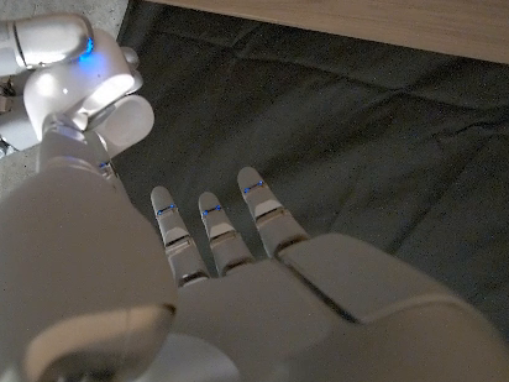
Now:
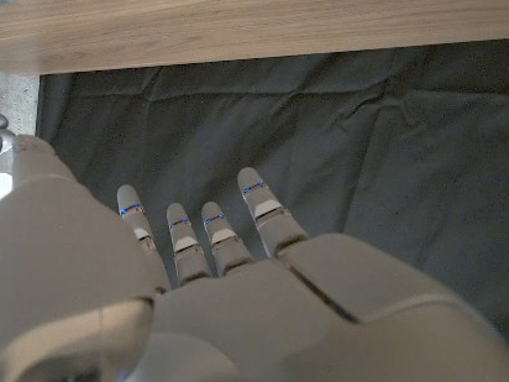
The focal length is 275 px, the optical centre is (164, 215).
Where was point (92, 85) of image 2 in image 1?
[181, 24]
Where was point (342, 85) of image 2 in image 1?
[459, 98]
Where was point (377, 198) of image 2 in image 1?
[449, 227]
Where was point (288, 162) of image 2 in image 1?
[366, 163]
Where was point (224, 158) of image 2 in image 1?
[298, 139]
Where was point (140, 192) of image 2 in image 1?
[200, 147]
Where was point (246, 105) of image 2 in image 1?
[341, 90]
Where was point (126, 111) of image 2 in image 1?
[210, 62]
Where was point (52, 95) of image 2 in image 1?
[136, 24]
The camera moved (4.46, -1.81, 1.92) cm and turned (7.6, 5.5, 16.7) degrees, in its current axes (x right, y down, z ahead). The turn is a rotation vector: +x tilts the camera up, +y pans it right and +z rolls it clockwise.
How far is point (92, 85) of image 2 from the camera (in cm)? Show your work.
Match in image 1: (181, 24)
Lens distortion: small, but non-square pixels can throw off triangulation
Depth ≈ 66.0 cm
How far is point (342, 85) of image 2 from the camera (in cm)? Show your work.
Match in image 1: (459, 98)
Lens distortion: small, but non-square pixels can throw off triangulation
Depth ≈ 41.0 cm
